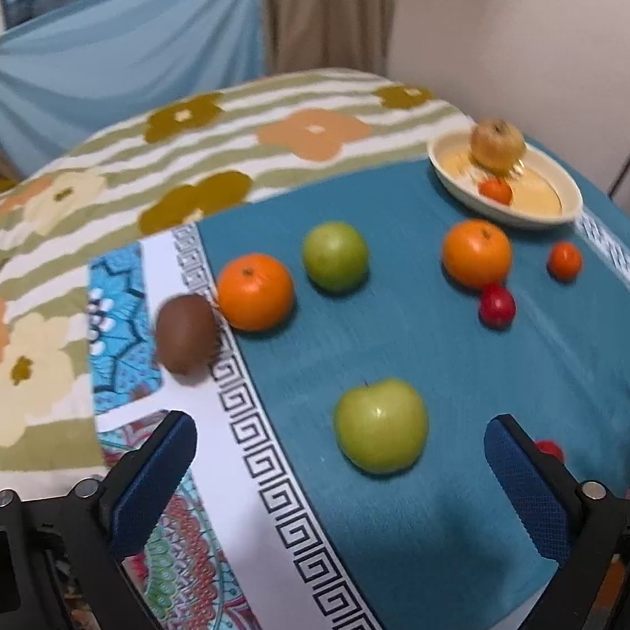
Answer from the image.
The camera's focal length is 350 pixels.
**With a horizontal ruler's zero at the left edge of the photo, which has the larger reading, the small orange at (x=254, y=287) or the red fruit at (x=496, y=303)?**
the red fruit

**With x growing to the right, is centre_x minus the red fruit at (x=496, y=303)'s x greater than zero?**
no

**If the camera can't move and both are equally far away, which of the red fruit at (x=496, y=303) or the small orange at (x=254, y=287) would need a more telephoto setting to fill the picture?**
the red fruit

